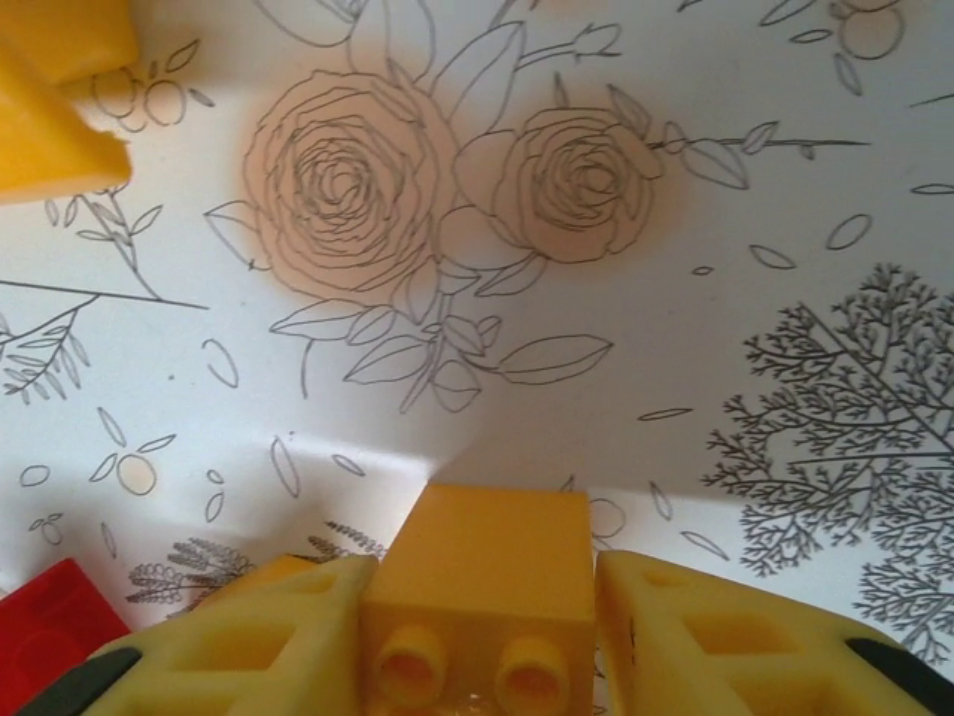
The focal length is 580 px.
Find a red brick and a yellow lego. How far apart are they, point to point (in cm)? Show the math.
Red brick: at (45, 634), depth: about 11.8 cm
Yellow lego: at (485, 573), depth: about 8.3 cm
Offset across the image: about 9.4 cm
Depth offset = 11.8 - 8.3 = 3.5 cm
Total distance = sqrt(offset across the image^2 + depth offset^2) = sqrt(9.4^2 + 3.5^2) = 10.0 cm
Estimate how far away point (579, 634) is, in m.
0.074
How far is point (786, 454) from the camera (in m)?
0.103
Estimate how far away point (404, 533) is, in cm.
9.4
